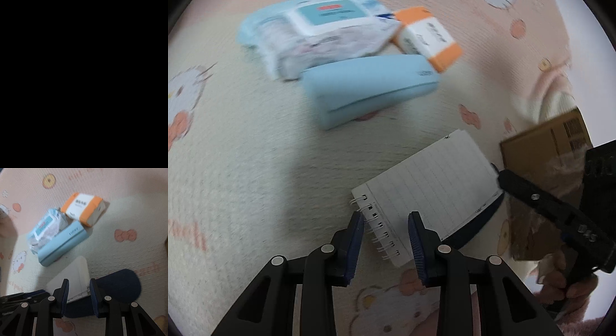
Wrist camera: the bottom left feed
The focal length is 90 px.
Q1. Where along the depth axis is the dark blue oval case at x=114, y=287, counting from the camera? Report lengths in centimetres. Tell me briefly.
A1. The dark blue oval case at x=114, y=287 is at a depth of 13.6 cm.

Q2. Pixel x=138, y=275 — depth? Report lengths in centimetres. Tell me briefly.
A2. Seen from the camera, pixel x=138, y=275 lies at a depth of 14.8 cm.

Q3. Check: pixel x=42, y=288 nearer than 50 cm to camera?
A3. yes

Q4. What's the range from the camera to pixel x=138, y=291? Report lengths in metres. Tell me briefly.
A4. The distance from the camera to pixel x=138, y=291 is 0.120 m.

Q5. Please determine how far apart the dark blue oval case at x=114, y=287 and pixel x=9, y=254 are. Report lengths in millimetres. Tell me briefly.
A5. Between the dark blue oval case at x=114, y=287 and pixel x=9, y=254, the distance is 610 mm.

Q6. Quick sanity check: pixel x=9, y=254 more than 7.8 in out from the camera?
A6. yes

